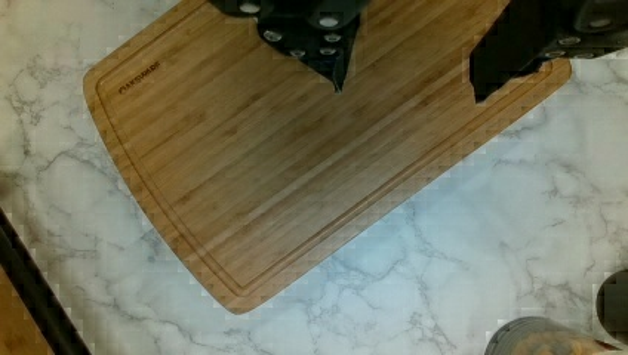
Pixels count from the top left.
What's the z-distance of the spot at (394, 265) from the camera? Measure in cm. Number only.
43.6
How far away does the cutting board at (296, 170) sit from the point where this was shot? Measure in cm. Number only.
43.8
Camera distance of the spot at (479, 124)? Measure in cm. Number only.
43.4
